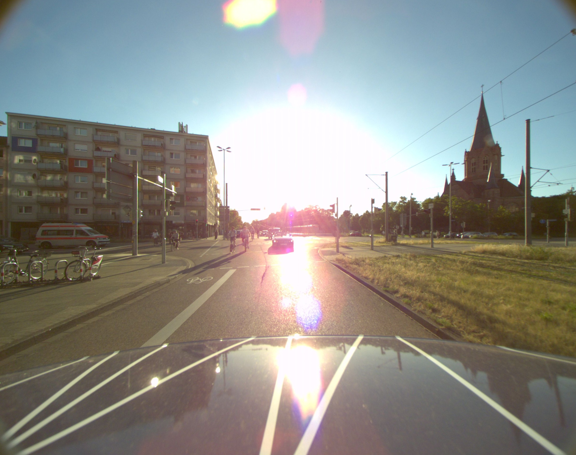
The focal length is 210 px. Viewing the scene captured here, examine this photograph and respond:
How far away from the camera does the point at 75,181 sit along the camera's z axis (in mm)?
37496

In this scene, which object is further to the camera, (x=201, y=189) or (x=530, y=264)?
(x=201, y=189)

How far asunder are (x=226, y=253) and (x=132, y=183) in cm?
751

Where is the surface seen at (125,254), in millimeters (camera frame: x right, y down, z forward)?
(-12415, 2069, 16106)

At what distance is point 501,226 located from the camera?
7333 centimetres

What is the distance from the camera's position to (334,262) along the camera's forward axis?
32.0 feet

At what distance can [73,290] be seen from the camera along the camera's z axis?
6062mm

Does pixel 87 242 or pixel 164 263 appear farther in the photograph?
pixel 87 242

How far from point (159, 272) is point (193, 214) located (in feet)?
122

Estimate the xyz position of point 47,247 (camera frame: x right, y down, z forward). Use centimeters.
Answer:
(-2252, 192, 1987)

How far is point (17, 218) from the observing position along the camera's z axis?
1390 inches

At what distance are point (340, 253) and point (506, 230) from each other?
3825 inches

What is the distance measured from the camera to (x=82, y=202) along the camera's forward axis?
37.5 m

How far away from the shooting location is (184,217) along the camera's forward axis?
4171 centimetres

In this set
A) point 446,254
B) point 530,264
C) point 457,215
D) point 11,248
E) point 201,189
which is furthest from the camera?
point 457,215

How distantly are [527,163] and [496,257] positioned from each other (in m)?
14.3

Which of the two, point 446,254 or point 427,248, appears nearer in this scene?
point 446,254

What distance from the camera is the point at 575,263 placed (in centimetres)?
862

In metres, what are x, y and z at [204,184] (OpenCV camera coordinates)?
(-17.16, -8.78, 43.20)

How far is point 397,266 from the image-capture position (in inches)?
338

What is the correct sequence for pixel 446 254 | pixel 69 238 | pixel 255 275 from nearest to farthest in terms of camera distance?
pixel 255 275
pixel 446 254
pixel 69 238

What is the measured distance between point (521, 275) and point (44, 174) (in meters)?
58.9

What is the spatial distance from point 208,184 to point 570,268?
47.0 meters
